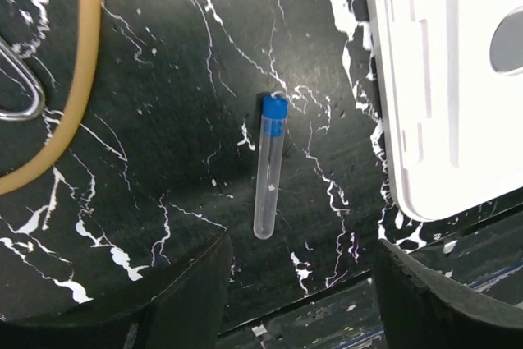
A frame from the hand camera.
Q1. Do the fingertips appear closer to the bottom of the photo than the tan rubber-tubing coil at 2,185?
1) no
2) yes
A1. 2)

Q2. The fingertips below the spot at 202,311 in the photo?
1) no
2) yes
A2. 1)

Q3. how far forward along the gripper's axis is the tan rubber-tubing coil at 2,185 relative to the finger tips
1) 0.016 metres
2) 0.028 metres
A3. 2)

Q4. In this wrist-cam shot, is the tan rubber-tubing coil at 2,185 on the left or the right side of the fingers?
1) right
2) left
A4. 2)

